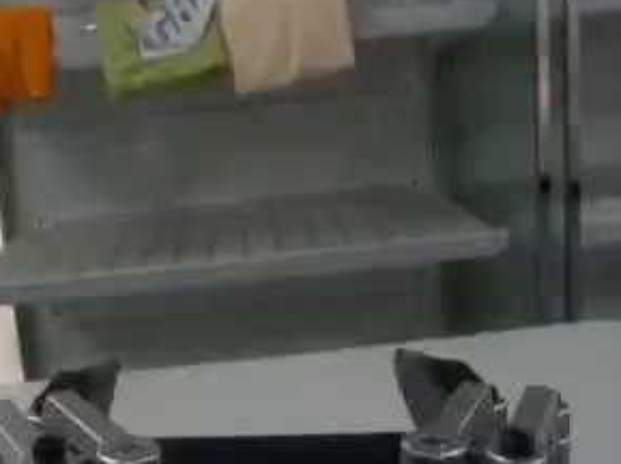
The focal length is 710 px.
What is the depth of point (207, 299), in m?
1.53
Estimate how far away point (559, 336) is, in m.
0.60
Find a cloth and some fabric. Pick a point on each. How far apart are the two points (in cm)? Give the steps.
Cloth: pixel (284, 16), depth: about 108.0 cm
Fabric: pixel (160, 31), depth: about 108.1 cm
Gap across the image: about 19.1 cm
Depth gap = 108.1 - 108.0 = 0.1 cm
Total distance = sqrt(gap across the image^2 + depth gap^2) = sqrt(19.1^2 + 0.1^2) = 19.1 cm
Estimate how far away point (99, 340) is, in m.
1.55
